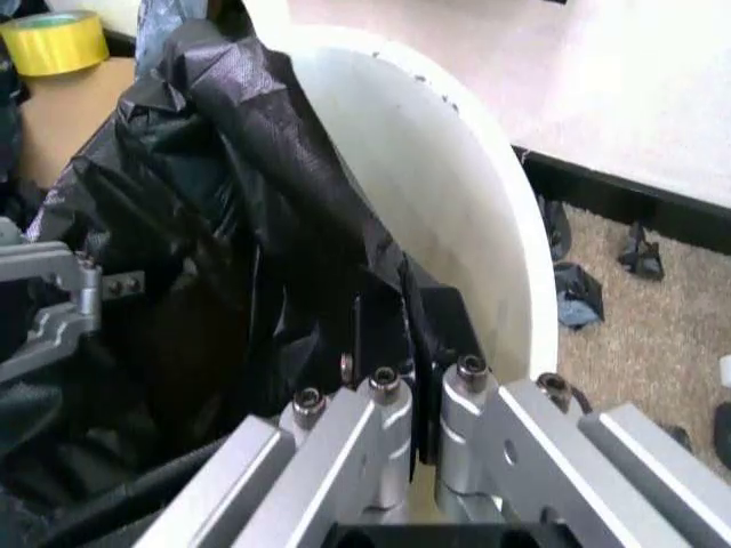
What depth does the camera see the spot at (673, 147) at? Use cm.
Depth: 38.2 cm.
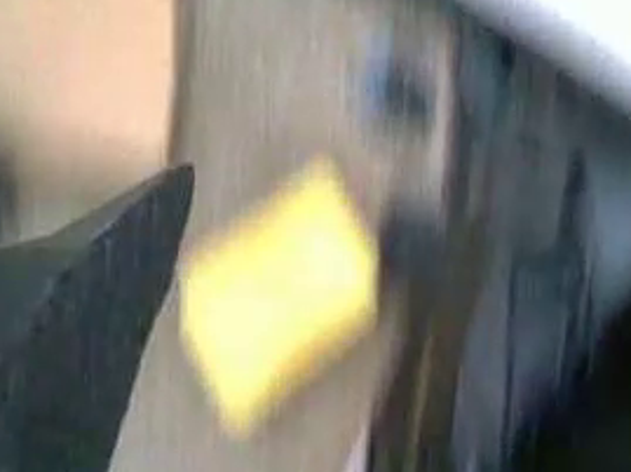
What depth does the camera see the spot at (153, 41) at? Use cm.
Depth: 46.8 cm.
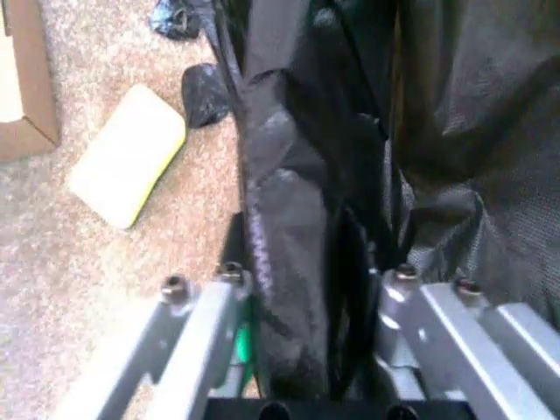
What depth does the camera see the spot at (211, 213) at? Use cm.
Depth: 32.9 cm.
